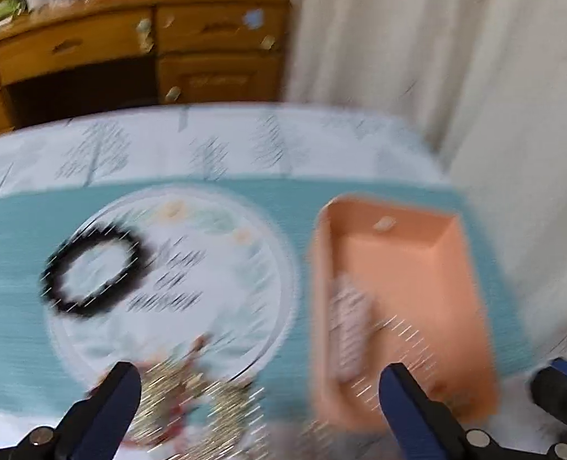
Could you estimate how far point (367, 101) is from the camera?
Answer:
Roughly 63.1 centimetres.
depth of point (398, 228)
Answer:
About 29.5 centimetres.
How far back from the lens is point (353, 165)?
Answer:
I'd say 38.3 centimetres.
